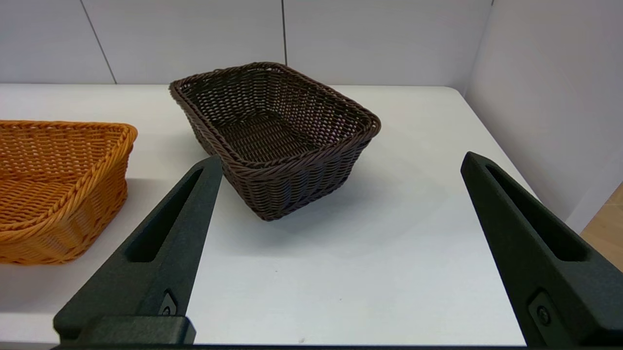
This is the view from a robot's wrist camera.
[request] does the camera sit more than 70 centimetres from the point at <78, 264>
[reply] nope
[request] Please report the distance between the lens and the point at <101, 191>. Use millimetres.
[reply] 329 millimetres
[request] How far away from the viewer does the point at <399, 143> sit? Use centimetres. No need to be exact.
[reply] 49 centimetres
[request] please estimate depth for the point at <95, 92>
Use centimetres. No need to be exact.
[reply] 66 centimetres
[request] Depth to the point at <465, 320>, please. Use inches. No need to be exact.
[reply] 11 inches
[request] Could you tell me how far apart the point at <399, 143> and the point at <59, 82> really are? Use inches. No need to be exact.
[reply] 30 inches
